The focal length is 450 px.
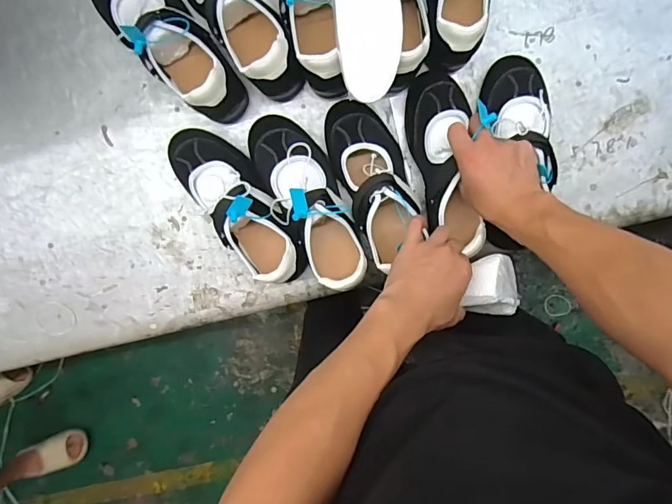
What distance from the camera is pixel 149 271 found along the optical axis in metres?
0.651

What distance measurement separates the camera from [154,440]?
1.466m

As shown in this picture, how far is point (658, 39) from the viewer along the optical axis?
61.1 cm

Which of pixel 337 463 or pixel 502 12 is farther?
pixel 502 12

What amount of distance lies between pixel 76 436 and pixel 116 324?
42.52 inches

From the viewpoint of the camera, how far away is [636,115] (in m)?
0.626

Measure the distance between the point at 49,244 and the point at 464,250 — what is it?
58.7 cm

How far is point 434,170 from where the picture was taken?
0.590 m

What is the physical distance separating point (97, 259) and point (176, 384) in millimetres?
960

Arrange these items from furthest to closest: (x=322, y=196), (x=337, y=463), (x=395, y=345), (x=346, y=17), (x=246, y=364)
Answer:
1. (x=246, y=364)
2. (x=322, y=196)
3. (x=346, y=17)
4. (x=395, y=345)
5. (x=337, y=463)

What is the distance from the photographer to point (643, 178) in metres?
0.638

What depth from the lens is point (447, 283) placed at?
18.34 inches

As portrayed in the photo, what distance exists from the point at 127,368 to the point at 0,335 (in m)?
0.842

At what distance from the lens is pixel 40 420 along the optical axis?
147.1cm

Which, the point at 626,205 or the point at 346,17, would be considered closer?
the point at 346,17

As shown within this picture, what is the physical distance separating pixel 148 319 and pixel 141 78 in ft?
1.125

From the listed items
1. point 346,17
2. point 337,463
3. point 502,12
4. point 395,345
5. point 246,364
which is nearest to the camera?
point 337,463

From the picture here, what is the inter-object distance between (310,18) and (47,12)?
1.183ft

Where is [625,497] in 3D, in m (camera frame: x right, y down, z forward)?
(0.181, 0.154, 0.284)

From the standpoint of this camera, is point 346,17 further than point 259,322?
No

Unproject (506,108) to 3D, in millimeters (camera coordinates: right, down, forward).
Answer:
(213, -180, 568)

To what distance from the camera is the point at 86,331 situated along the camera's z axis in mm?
667

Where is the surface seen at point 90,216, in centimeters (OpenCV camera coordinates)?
(-36.1, -5.1, 64.3)
